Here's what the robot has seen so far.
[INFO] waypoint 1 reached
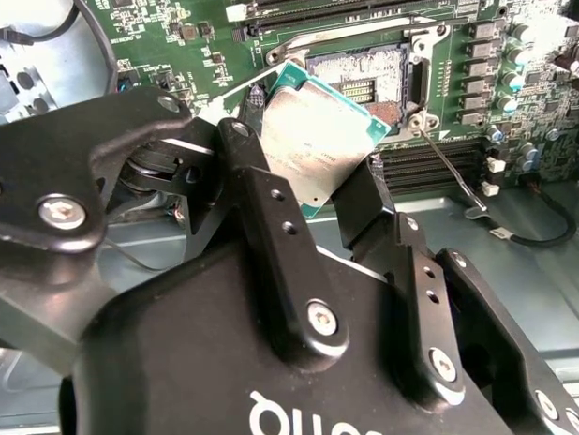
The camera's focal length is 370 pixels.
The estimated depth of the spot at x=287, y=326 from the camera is 66 mm.
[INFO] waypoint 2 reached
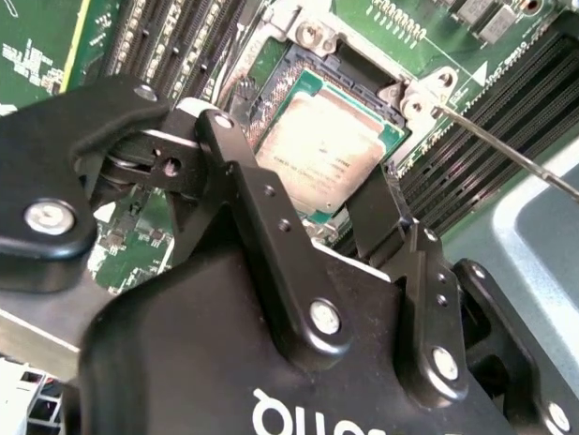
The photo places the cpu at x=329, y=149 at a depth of 144 mm.
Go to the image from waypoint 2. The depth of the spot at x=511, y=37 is 124 mm.
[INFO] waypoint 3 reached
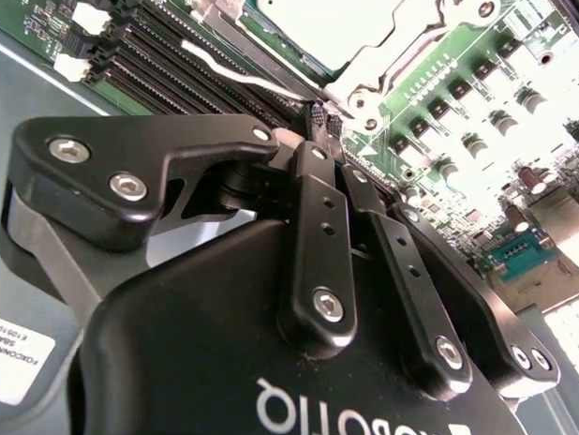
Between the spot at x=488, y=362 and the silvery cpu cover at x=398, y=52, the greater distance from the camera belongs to the silvery cpu cover at x=398, y=52.
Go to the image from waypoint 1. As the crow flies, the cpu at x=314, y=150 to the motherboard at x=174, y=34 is 117 mm.
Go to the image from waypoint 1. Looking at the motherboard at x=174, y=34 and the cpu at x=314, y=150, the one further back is the motherboard.
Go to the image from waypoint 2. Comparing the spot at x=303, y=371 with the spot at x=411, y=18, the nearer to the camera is the spot at x=303, y=371.
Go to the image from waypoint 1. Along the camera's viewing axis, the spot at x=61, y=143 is 75 mm out.
